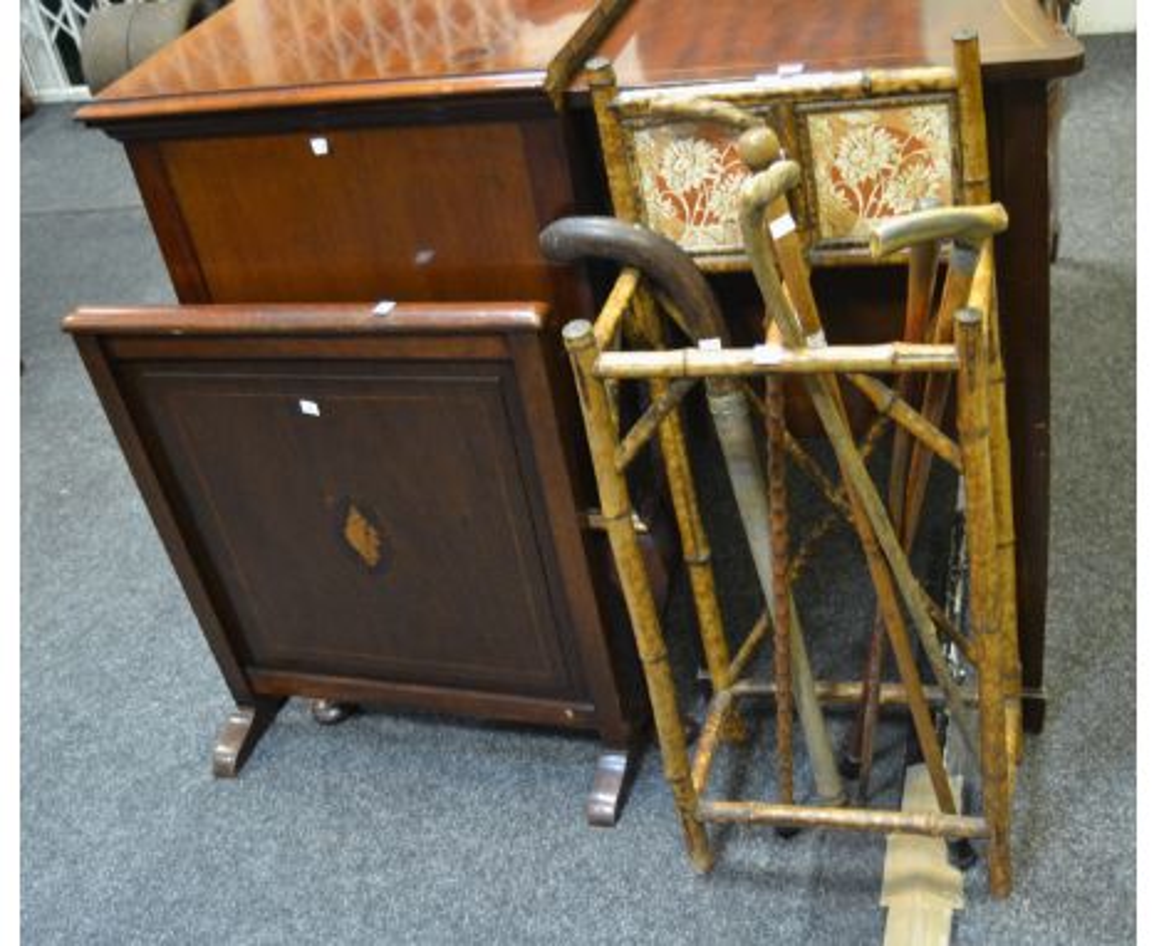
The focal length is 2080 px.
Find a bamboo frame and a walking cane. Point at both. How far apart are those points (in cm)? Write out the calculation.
Bamboo frame: at (855, 494), depth ≈ 240.7 cm
Walking cane: at (855, 474), depth ≈ 238.2 cm
Gap across the image ≈ 2.3 cm
Depth gap = 240.7 − 238.2 = 2.5 cm
Straight-line distance = √(gap across the image² + depth gap²) = √(2.3² + 2.5²) = 3.4 cm
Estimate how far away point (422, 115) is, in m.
2.552
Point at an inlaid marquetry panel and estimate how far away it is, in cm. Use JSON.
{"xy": [365, 521], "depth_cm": 280.2}
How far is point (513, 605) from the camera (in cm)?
279.5
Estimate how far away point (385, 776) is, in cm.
302.5
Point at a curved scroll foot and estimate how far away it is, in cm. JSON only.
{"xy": [241, 736], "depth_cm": 309.5}
